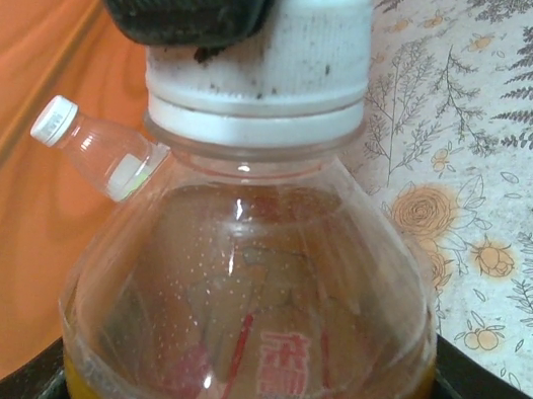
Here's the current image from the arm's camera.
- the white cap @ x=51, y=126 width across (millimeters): 22
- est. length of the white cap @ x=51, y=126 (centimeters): 4
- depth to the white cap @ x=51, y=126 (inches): 12
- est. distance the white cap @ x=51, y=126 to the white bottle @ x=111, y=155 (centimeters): 5
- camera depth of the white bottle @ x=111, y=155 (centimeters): 33
